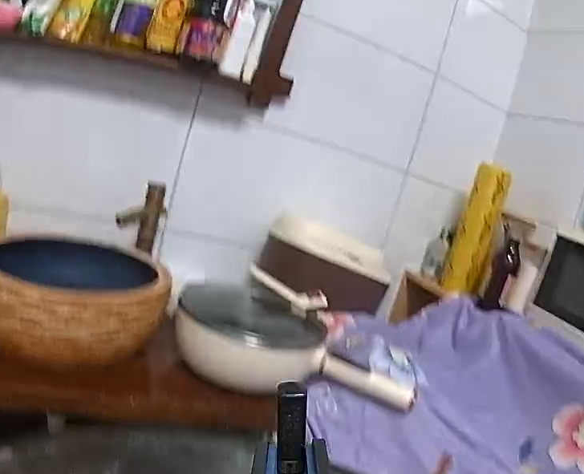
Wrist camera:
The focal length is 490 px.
| farther one between point [474, 333] and point [109, 399] | Point [474, 333]. |
| point [140, 38] z-depth | 94.3cm. |
| camera range to point [356, 108] | 124.1cm. |
| camera range to point [314, 94] | 119.3cm. |
| point [190, 450]-point [326, 166] closer to camera | Point [190, 450]. |
